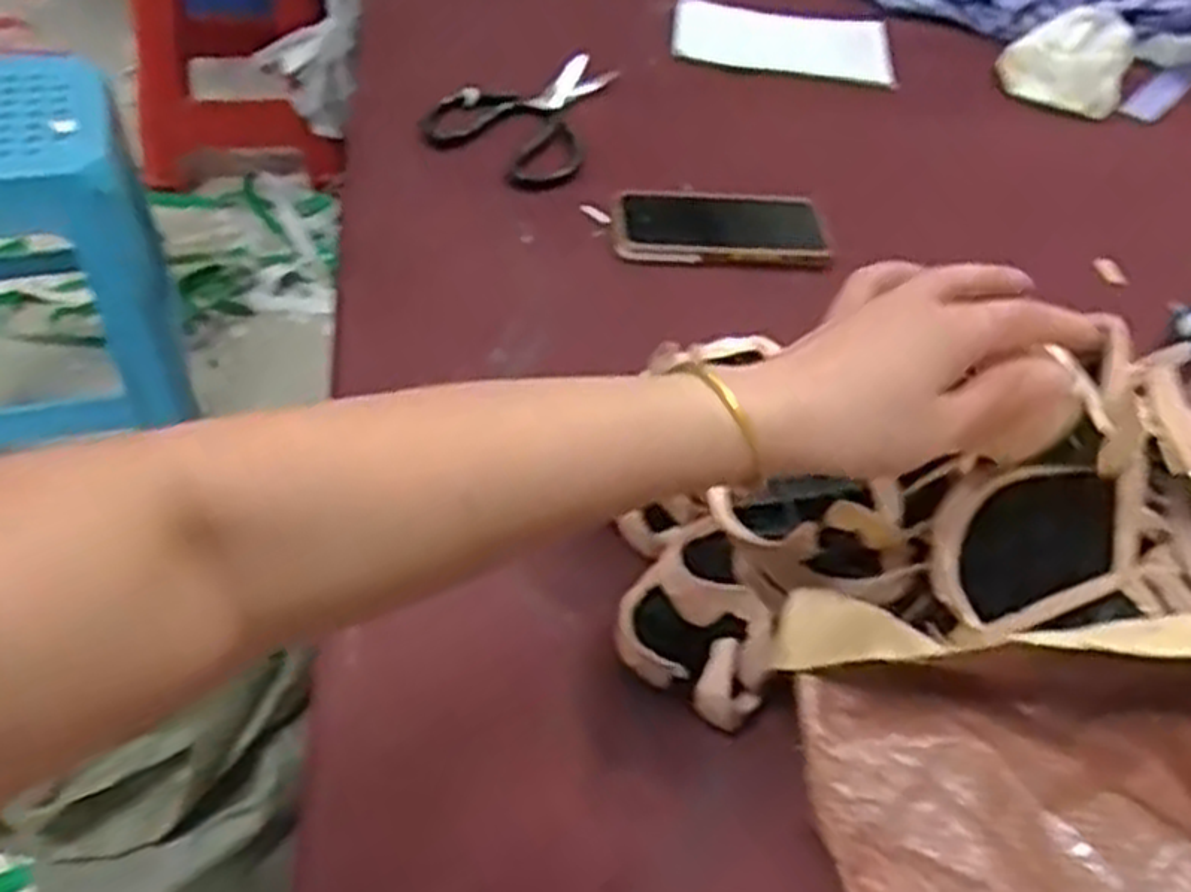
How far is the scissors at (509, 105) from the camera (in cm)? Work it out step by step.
Edge pixels: (421, 134), (618, 73)
Actual size parallel to the image plane ≈ 17.9 cm
Size in pixels = √((618 - 421)² + (134 - 73)²) = 206 px
Focal length ≈ 1120 px
Depth = focal length × actual size / size in pixels = 1120 × 17.9 / 206 = 97.3 cm
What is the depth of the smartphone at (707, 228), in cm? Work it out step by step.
Edge pixels: (611, 227), (825, 233)
Actual size parallel to the image plane ≈ 16.6 cm
Size in pixels = √((825 - 611)² + (233 - 227)²) = 214 px
Depth = focal length × actual size / size in pixels = 1120 × 16.6 / 214 = 86.9 cm
